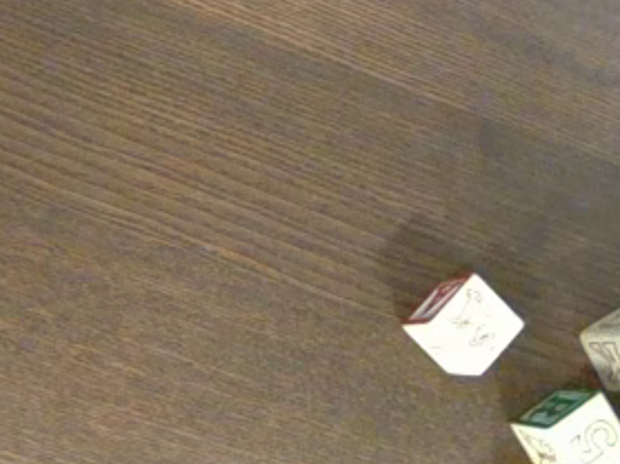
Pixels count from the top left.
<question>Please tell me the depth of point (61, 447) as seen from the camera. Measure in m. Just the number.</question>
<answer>0.281</answer>
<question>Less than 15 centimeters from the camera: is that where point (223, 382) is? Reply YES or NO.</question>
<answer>NO</answer>
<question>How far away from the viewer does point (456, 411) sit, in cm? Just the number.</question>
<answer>33.0</answer>
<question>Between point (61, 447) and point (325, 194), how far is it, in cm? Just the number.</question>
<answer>15.9</answer>
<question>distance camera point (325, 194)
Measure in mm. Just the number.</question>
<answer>330</answer>
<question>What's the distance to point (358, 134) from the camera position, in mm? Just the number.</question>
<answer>340</answer>
